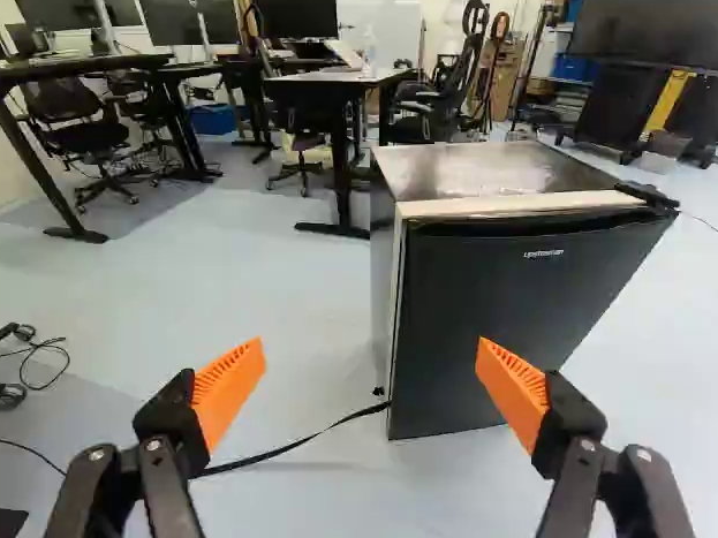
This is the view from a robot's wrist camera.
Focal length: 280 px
Operator: Find the depth of the black office chair @ (448, 104). Use metres.
Robot: 1.57m, roughly.
Operator: Give me the depth of the dark door @ (509, 305). Use metres.
Robot: 0.51m or so.
Operator: In terms of distance to the camera, which is greater: the floor @ (267, 282) or the spot at pixel (137, 247)?
Robot: Probably the spot at pixel (137, 247).
Operator: For the spot at pixel (161, 197) and the spot at pixel (125, 19), which is farther from the camera?
Robot: The farther one is the spot at pixel (161, 197).
Operator: If I'm looking through this camera, how far away is the spot at pixel (80, 255) in metres?
Robot: I'd estimate 1.81m.
Operator: Estimate the distance between the camera and the spot at pixel (490, 101). Use metres.
Robot: Looks like 4.31m.
Operator: what depth is the spot at pixel (291, 128) at
Use metres.
Robot: Estimated at 1.97m.
